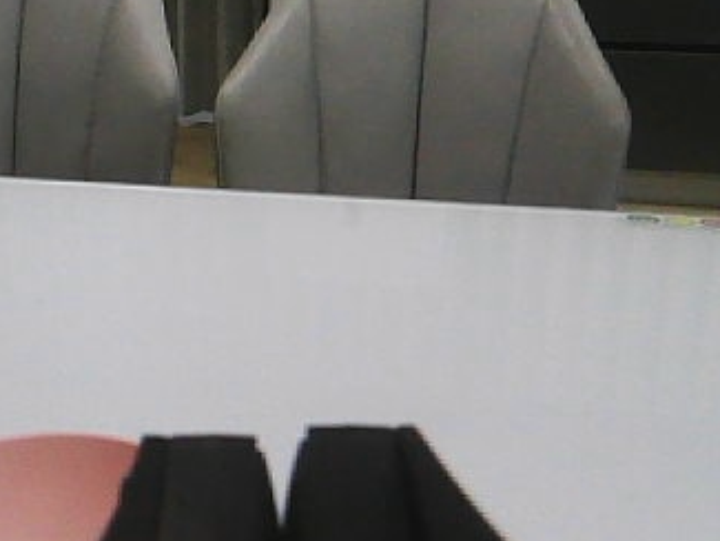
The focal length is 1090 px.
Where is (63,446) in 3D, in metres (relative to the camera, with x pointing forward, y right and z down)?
(0.439, -0.120, 0.072)

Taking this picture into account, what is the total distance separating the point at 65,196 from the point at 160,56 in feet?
1.473

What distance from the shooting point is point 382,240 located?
2.773 feet

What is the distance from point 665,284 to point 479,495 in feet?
1.052

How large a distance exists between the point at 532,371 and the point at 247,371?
16.5 cm

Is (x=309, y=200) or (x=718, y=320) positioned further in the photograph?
(x=309, y=200)

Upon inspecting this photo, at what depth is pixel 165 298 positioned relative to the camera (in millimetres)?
719

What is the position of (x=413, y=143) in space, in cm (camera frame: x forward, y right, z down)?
(136.9, 6.6, -15.9)

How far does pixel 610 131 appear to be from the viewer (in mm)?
1231

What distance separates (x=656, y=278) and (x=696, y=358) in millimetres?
127

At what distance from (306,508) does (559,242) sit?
0.772 metres

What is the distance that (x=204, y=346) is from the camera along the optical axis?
654 millimetres

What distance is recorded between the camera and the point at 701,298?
2.514 feet

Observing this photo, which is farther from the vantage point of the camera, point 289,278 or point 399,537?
point 289,278

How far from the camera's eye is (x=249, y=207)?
35.65 inches

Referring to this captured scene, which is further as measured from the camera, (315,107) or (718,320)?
(315,107)

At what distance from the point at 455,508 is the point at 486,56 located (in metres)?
1.264

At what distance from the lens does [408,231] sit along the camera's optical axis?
864 mm

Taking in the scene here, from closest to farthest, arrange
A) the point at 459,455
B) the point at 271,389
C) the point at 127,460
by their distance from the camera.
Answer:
1. the point at 127,460
2. the point at 459,455
3. the point at 271,389

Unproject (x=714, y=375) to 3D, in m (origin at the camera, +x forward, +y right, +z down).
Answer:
(0.659, 0.202, 0.060)

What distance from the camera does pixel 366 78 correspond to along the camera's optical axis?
1.346 m

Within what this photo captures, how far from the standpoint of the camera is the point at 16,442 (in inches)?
16.99

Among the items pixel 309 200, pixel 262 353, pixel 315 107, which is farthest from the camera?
pixel 315 107
